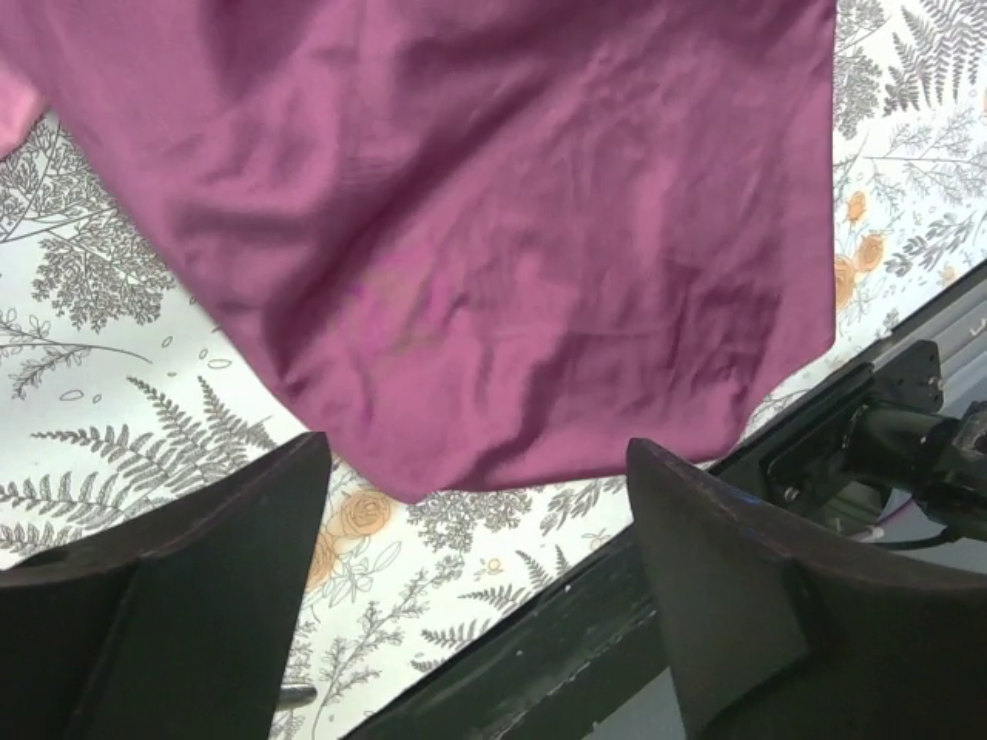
The cloth at (x=509, y=238), left or right of the fingertips, and how much (cm)? Answer in JSON. Count right as positive. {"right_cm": 1.5}
Teleop check — nudging the hand 9 cm forward, would it still be short of the cloth at (x=509, y=238)? Answer in JSON. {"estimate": true}
